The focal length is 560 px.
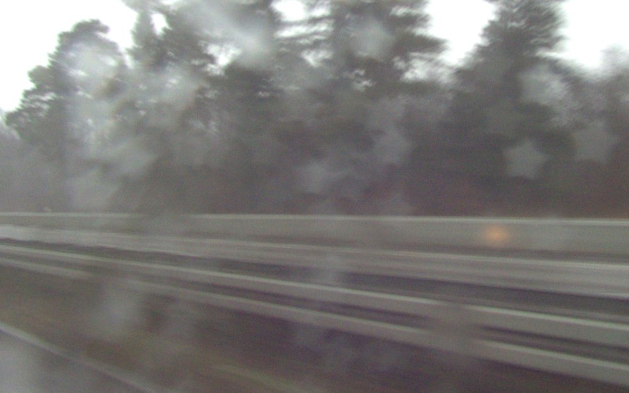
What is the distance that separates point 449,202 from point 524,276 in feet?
2.19

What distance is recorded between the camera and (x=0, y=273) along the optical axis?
10869 mm

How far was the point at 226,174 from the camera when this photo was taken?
5358cm

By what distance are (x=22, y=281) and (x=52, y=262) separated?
3355 millimetres

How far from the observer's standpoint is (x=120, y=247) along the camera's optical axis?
7303 mm

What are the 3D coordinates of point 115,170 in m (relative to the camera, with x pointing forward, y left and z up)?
(60.56, 20.53, 2.65)

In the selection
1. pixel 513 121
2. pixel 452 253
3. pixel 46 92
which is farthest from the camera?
pixel 46 92

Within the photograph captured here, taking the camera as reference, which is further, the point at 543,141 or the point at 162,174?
the point at 162,174

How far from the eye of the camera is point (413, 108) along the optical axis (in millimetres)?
31699

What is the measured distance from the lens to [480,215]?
3622 mm

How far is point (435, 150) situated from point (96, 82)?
46.9 m

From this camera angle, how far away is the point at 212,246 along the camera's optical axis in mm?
5691

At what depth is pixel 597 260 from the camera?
9.90 feet

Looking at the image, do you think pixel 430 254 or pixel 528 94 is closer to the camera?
pixel 430 254

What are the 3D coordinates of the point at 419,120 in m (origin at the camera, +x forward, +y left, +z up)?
(31.52, -5.96, 4.19)

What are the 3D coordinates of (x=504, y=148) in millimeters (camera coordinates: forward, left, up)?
(30788, -10662, 2598)

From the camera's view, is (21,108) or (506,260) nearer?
(506,260)

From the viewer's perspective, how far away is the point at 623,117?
29.4 m

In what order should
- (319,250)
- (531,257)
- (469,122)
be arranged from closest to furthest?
(531,257) < (319,250) < (469,122)

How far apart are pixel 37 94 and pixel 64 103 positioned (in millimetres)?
16047

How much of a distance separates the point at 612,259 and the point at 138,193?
60218mm

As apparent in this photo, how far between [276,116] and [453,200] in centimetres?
3735

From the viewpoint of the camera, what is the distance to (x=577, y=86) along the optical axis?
31614 millimetres
